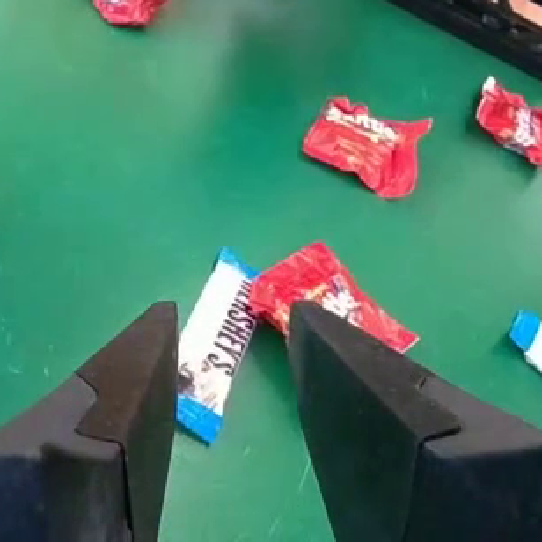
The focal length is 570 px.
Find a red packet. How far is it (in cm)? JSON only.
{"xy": [366, 145], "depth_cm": 37.0}
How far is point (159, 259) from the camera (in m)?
0.285
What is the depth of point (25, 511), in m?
0.036
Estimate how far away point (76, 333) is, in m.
0.249
